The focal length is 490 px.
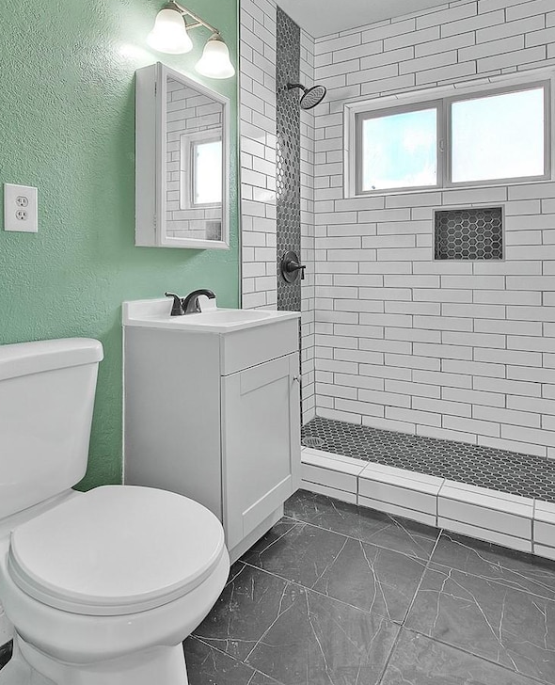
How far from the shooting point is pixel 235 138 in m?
2.37

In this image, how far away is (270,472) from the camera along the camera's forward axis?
6.25 ft

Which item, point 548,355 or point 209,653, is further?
point 548,355

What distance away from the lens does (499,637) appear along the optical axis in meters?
1.50

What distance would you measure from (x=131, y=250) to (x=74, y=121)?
1.51 feet

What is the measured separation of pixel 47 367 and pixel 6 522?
42 cm

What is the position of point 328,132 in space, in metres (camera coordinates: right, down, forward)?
(0.33, -1.33, 3.07)

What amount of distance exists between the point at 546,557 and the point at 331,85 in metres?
2.79

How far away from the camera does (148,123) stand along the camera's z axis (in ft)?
5.86

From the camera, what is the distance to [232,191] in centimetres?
238

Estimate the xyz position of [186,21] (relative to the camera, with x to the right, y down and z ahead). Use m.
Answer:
(-0.39, -1.37, 2.06)

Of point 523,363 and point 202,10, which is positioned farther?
point 523,363

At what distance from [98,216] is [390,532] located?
171 cm

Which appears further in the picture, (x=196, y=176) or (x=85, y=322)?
(x=196, y=176)

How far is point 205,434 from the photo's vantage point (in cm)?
164

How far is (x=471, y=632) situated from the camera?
1523 millimetres

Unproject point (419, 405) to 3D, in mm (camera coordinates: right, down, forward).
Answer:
(843, 372, 2912)

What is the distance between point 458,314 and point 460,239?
428mm

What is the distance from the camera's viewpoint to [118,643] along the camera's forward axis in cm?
99

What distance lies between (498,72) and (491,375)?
5.34ft

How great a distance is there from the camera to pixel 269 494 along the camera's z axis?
190cm

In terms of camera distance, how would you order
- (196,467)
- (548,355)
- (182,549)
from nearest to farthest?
(182,549) < (196,467) < (548,355)

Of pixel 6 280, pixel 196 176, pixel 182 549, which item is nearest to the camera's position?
pixel 182 549
